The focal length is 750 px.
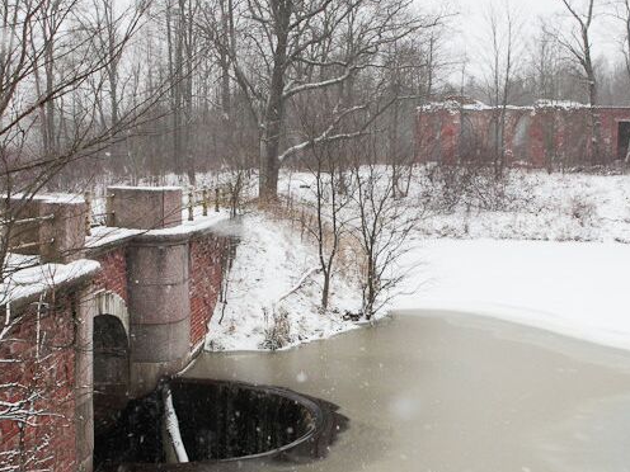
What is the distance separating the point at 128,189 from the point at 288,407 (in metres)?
4.35

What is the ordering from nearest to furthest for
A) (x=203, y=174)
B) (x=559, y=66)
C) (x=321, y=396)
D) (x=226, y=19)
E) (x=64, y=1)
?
(x=64, y=1)
(x=321, y=396)
(x=226, y=19)
(x=203, y=174)
(x=559, y=66)

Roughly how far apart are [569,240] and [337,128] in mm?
10224

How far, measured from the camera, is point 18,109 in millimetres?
5259

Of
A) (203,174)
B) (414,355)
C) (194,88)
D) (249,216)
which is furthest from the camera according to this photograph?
(194,88)

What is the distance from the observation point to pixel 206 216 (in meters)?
16.1

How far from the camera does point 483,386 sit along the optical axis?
44.0 ft

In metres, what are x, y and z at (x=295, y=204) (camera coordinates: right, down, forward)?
(-0.64, -1.00, 24.15)

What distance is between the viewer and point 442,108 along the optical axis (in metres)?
38.0

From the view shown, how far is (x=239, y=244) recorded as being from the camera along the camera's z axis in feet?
59.8

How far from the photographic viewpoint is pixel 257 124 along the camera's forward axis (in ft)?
84.8

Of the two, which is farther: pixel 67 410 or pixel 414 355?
pixel 414 355

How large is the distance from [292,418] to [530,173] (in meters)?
26.7

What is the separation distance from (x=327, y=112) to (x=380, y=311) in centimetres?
956

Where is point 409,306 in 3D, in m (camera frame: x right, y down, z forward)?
(2.52, 1.88, 20.04)

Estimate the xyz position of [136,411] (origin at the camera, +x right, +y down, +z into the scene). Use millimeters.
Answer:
(-2961, 2918, 12342)

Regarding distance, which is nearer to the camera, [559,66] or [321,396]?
[321,396]

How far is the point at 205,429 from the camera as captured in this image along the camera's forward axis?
12.3m

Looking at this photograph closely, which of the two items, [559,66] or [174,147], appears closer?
[174,147]

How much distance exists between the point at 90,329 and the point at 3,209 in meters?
4.10

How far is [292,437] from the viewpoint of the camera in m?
11.5

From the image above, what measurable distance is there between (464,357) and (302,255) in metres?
5.83

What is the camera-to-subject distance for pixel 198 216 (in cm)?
1636
